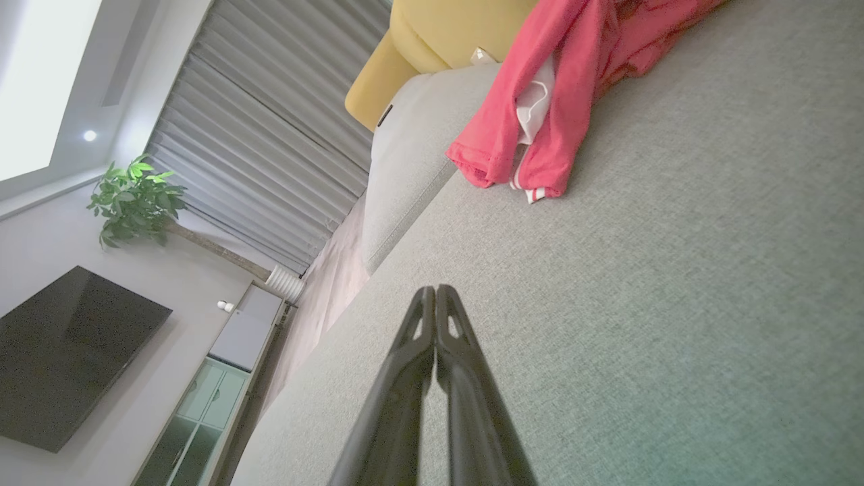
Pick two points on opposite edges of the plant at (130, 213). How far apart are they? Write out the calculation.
Real size: about 79.8 cm
Edge pixels: (109, 247), (158, 172)
Size in the image = sqrt((158 - 109)^2 + (247 - 172)^2) = 90 px
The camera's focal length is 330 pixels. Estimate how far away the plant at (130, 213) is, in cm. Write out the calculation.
Depth = focal length * real size / size in the image = 330 * 79.8 / 90 = 292.6 cm
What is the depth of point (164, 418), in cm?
191.0
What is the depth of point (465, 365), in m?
0.072
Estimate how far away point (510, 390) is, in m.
0.179
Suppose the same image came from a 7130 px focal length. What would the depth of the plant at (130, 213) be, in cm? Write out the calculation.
Depth = focal length * real size / size in the image = 7130 * 79.8 / 90 = 6321.9 cm
